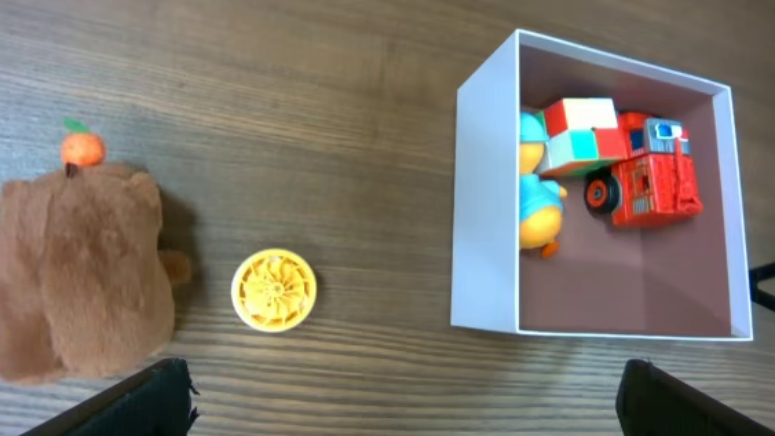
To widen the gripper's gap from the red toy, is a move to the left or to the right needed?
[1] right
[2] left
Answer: [2] left
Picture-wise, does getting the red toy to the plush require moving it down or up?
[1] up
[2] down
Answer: [2] down
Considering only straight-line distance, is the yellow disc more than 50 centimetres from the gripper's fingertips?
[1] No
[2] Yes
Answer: [1] No
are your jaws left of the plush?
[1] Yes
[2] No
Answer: [2] No
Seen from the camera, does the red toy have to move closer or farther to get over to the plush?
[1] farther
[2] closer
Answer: [2] closer
